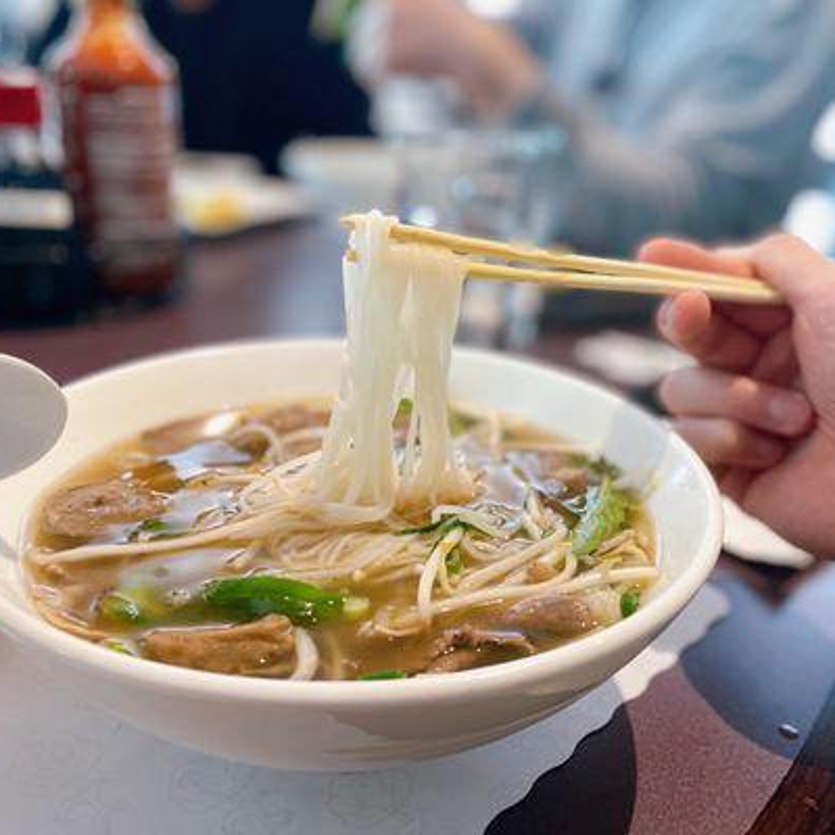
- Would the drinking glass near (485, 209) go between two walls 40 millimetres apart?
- no
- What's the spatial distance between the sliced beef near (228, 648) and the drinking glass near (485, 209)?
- Approximately 43.8 centimetres.
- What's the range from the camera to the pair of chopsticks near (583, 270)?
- That's 48.5 centimetres.
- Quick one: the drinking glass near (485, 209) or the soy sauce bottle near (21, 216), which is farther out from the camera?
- The drinking glass is more distant.
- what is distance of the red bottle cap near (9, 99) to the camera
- Depth: 64.3 centimetres.
